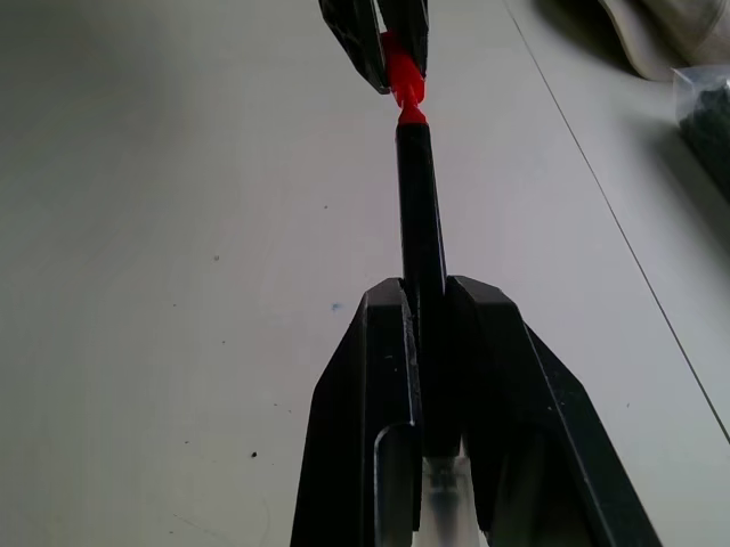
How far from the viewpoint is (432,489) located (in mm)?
78

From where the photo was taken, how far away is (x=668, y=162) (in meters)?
0.335

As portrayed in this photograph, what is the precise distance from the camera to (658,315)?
0.249m

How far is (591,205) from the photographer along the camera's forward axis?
0.282m

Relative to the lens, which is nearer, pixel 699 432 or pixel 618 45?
pixel 699 432

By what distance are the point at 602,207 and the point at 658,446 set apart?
0.478 ft

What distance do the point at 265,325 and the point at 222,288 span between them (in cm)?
2.3

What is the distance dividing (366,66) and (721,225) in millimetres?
315

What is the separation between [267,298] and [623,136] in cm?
30.1

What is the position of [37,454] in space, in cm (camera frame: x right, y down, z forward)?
(-10.0, 5.6, 13.7)

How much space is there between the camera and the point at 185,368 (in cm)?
16.3

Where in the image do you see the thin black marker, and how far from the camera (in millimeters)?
(419,205), 99 millimeters

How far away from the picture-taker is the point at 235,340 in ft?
0.571

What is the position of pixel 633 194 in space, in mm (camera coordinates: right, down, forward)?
(185, -53, 302)

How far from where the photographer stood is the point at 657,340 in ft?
0.783

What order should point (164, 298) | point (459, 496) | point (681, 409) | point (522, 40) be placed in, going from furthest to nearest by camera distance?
point (522, 40), point (681, 409), point (164, 298), point (459, 496)

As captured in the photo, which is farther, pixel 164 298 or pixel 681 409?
pixel 681 409

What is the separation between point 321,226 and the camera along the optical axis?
0.214 meters
